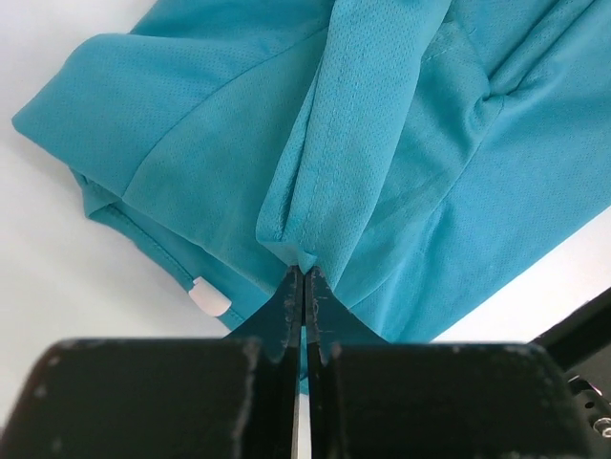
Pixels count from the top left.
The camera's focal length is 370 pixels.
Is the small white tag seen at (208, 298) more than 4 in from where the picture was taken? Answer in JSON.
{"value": true}
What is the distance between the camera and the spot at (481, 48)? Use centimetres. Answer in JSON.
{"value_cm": 18.1}
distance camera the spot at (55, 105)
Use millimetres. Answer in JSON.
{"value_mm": 176}
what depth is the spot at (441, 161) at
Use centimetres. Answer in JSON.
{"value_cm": 19.5}
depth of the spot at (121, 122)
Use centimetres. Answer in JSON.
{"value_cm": 17.7}
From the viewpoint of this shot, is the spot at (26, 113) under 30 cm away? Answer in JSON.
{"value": true}
